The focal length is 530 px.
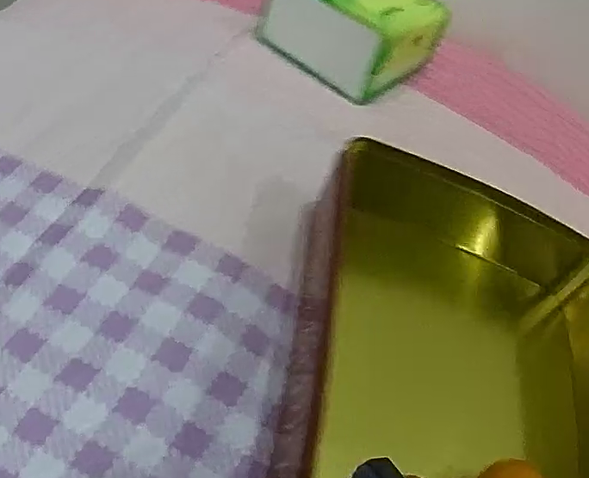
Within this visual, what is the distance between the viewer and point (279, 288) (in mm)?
241

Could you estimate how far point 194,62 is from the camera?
343 millimetres

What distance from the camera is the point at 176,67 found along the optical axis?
33.3 cm

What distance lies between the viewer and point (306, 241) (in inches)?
10.43

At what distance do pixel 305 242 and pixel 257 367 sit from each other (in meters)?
0.075

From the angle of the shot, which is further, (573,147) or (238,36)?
(573,147)

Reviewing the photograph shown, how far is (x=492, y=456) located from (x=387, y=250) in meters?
0.116

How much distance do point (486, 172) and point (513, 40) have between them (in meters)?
0.221

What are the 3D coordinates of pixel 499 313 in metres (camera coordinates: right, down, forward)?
(0.117, 0.037, 0.282)

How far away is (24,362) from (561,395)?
27.4cm

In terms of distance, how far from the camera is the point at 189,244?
240 millimetres

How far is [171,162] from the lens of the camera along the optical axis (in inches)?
10.70

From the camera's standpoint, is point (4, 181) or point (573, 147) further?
point (573, 147)

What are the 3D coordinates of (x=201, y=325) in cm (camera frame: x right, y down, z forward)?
(-3.8, 3.6, 21.5)

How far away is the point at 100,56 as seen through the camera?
320 millimetres

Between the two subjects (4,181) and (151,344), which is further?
(4,181)

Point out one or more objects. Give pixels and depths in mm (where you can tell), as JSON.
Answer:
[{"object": "pink cloth band", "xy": [568, 115]}, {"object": "gold tin tray", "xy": [568, 330], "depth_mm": 293}, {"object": "green tissue box", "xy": [357, 42], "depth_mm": 343}]

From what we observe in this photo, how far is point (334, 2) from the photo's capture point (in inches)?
13.28
